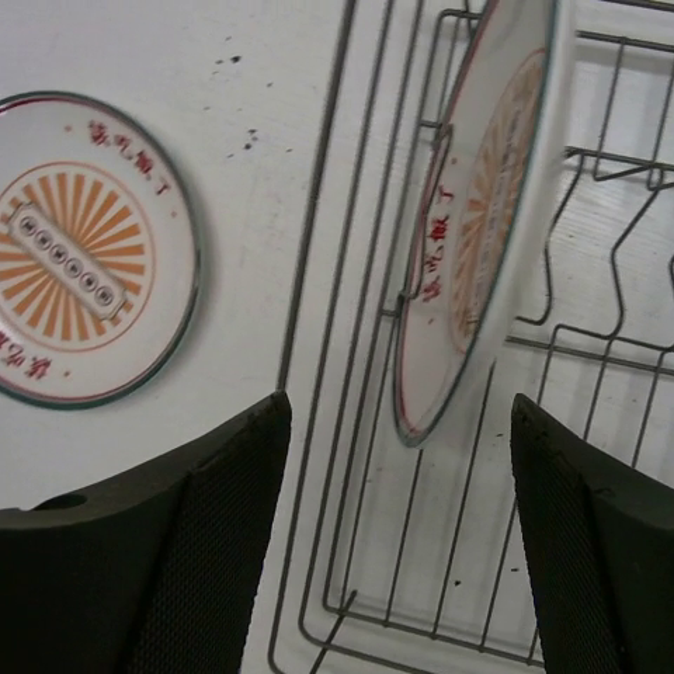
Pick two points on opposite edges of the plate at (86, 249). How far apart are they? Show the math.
Actual size ≈ 19.6 cm
Edge pixels: (85, 97), (85, 406)
Size in pixels = 406 - 97 = 309 px
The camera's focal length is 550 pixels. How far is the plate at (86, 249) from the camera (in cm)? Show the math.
Depth = focal length * actual size / size in pixels = 550 * 19.6 / 309 = 34.9 cm
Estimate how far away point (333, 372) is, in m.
0.353
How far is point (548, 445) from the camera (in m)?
0.107
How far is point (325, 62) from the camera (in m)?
0.335
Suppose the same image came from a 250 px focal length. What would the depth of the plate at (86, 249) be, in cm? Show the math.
Depth = focal length * actual size / size in pixels = 250 * 19.6 / 309 = 15.9 cm
